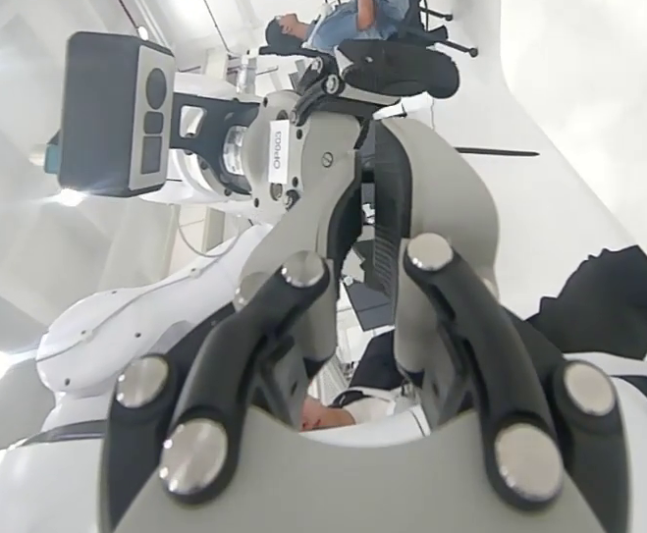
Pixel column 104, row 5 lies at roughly 5.70 metres from the camera.
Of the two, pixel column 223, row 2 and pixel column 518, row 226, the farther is pixel column 223, row 2.
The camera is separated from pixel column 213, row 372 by 0.08 metres.
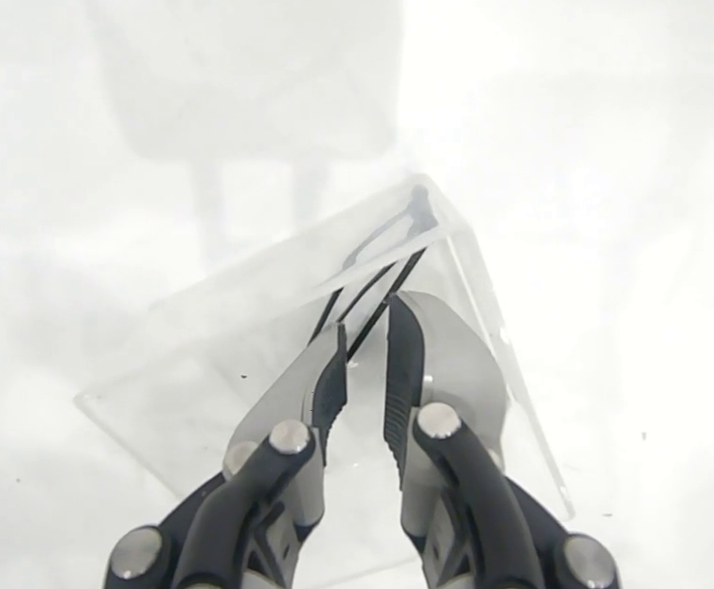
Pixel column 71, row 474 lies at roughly 0.16 metres from the camera.
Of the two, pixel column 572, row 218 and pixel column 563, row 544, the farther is pixel column 572, row 218.
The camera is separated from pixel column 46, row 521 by 0.17 metres.
